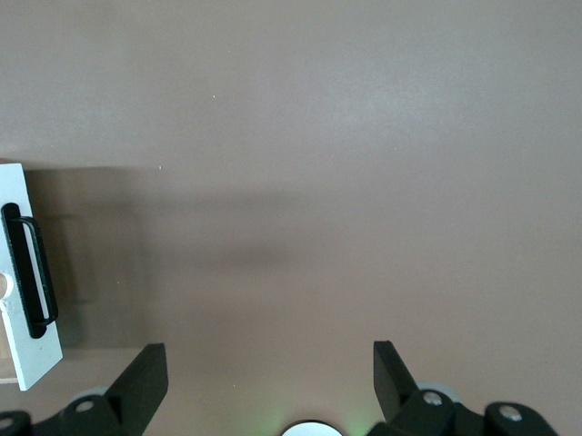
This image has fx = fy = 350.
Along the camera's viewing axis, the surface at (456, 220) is 597 millimetres out.
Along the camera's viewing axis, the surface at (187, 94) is 583 millimetres out.
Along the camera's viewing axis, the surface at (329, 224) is 614 millimetres out.
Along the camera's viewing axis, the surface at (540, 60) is 535 millimetres out.
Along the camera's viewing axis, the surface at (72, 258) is 664 millimetres out.
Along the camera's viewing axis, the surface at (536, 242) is 595 millimetres out.
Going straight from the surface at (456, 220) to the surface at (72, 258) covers 705 millimetres.
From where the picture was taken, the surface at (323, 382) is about 683 millimetres away.
